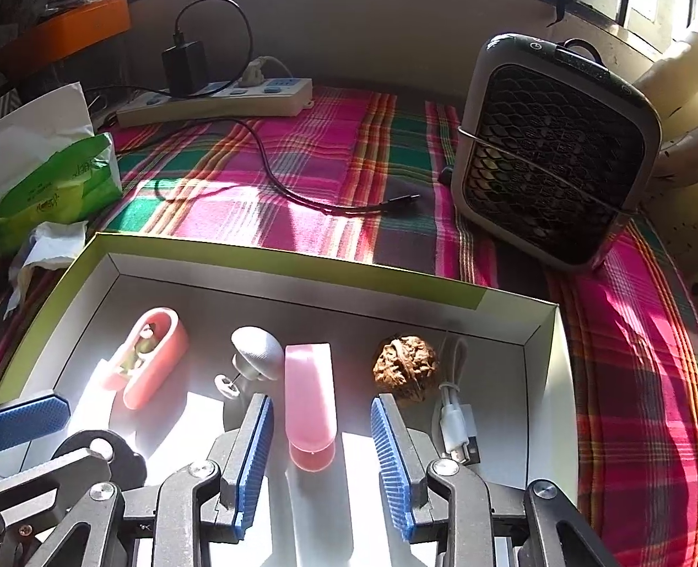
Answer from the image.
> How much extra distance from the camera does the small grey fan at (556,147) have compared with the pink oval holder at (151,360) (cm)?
around 2.4 cm
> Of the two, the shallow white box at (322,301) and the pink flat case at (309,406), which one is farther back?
the shallow white box
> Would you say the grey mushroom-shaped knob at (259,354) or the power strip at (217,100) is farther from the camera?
the power strip
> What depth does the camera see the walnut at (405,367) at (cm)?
around 12.2 cm
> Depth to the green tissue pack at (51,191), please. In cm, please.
around 18.6 cm
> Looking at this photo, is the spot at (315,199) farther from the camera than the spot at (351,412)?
yes
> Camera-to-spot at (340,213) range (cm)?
around 21.6 cm
